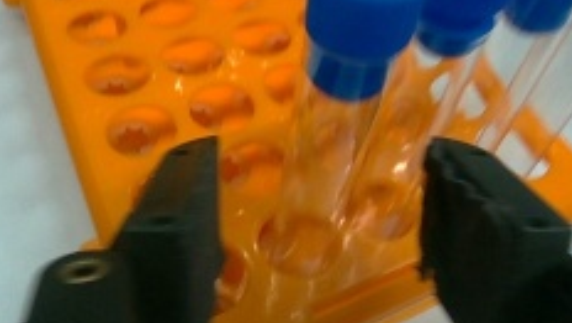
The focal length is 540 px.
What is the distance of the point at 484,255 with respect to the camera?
7.7 cm

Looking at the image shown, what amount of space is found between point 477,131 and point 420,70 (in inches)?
1.05

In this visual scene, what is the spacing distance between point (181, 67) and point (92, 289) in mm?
102

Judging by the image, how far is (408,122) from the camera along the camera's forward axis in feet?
0.292

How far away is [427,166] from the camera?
0.094 meters

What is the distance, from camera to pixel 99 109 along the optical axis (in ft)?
0.466

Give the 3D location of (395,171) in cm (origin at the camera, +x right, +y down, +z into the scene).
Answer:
(2.0, 0.2, 9.9)

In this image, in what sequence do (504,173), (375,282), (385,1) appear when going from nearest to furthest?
(385,1) → (504,173) → (375,282)

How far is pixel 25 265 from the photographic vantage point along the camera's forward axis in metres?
0.165

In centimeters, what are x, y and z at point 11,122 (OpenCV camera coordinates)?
(-10.3, -1.5, 19.9)

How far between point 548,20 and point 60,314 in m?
0.089

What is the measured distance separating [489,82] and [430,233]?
32mm

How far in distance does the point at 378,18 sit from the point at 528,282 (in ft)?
0.133

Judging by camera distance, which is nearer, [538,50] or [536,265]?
[536,265]

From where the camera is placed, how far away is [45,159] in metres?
0.190

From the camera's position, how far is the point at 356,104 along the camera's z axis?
3.18 inches

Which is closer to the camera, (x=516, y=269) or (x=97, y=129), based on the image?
(x=516, y=269)

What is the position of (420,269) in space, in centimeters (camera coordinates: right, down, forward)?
(2.9, 2.4, 11.8)

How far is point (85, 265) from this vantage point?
0.234 ft

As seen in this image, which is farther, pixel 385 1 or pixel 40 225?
pixel 40 225

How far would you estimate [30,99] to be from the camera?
0.206 meters

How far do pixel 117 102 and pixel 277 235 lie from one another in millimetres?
59

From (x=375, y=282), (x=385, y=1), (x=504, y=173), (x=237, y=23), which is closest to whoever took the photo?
(x=385, y=1)
